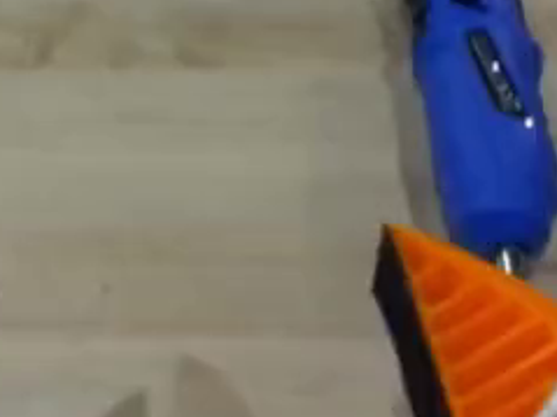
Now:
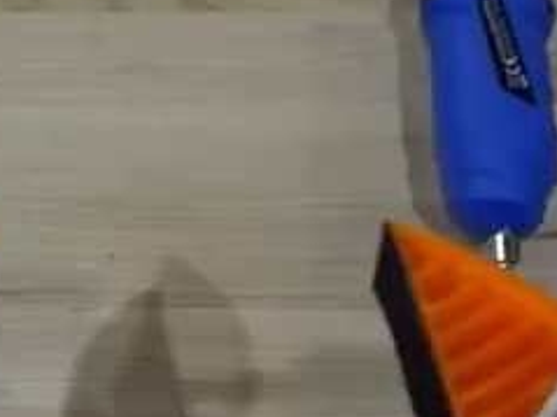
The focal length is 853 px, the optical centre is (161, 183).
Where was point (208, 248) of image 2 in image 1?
[207, 281]
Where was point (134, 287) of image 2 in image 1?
[129, 319]
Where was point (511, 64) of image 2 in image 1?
[503, 90]
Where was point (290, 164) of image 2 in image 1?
[289, 202]
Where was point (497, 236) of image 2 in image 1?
[504, 253]
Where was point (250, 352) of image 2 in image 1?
[251, 384]
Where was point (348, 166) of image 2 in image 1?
[348, 204]
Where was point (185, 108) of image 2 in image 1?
[184, 151]
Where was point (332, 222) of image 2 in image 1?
[334, 256]
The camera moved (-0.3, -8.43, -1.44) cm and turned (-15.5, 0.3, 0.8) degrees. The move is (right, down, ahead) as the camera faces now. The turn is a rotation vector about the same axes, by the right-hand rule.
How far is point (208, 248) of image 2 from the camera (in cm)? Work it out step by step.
Same point in image 1: (207, 281)
Lens distortion: small
Without the rotation = (207, 281) rotated by (15.5, -0.3, -0.8) degrees = (202, 48)
Disparity in y = 48 - 248 = -200 px
Pixels from centre = 48 - 183 = -135 px
Depth = (focal length × move down - pixels from centre × move ahead) / disparity = (853 × (-8.43) - (-135) × (-1.44)) / (-200) = (-7190.79 - 194.4) / (-200) = -7385.19 / (-200) = 36.9 cm
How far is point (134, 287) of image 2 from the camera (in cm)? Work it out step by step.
Same point in image 1: (129, 319)
Lens distortion: small
Without the rotation = (129, 319) rotated by (15.5, -0.3, -0.8) degrees = (125, 87)
Disparity in y = 87 - 287 = -200 px
Pixels from centre = 87 - 183 = -96 px
Depth = (focal length × move down - pixels from centre × move ahead) / disparity = (853 × (-8.43) - (-96) × (-1.44)) / (-200) = (-7190.79 - 138.24) / (-200) = -7329.03 / (-200) = 36.6 cm
